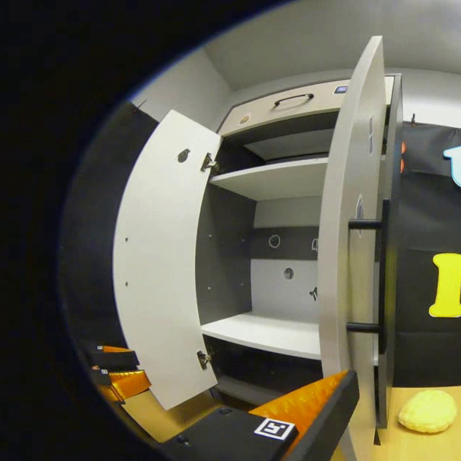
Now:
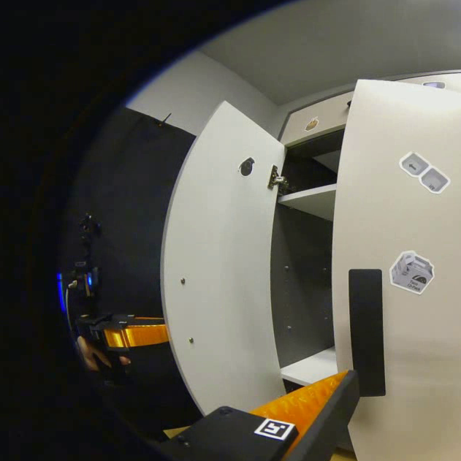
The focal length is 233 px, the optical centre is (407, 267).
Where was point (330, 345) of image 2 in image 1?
[247, 310]
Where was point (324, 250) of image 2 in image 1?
[242, 225]
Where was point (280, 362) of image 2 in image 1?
[201, 319]
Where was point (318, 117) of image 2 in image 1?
[251, 113]
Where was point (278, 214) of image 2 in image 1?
[208, 191]
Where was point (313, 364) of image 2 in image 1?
[232, 324]
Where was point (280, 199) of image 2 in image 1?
[211, 179]
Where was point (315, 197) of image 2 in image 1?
[242, 177]
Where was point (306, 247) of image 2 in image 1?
[227, 221]
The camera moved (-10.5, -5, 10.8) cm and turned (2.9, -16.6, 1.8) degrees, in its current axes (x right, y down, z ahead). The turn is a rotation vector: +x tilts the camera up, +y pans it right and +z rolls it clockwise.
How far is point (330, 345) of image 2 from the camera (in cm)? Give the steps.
In image 1: (247, 310)
Lens distortion: too large to triangulate
Depth ≈ 62.9 cm
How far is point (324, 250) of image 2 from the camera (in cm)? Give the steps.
In image 1: (242, 225)
Lens distortion: too large to triangulate
Depth ≈ 62.6 cm
